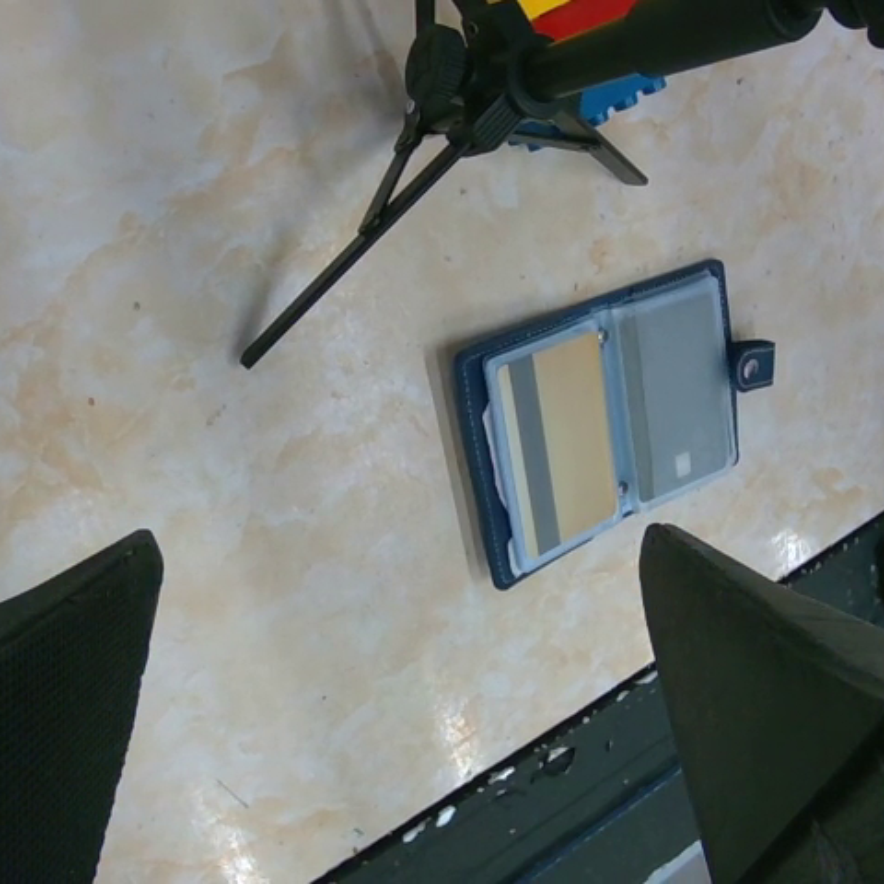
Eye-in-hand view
To push the black tripod near (422, 129) toward the grey card near (680, 387), which side of the black tripod near (422, 129) does my hand go on, right or left, from the camera's view?

Left.

Loading items starting from the right side of the image, is the black tripod near (422, 129) loaded after or before the grey card near (680, 387)?

After.

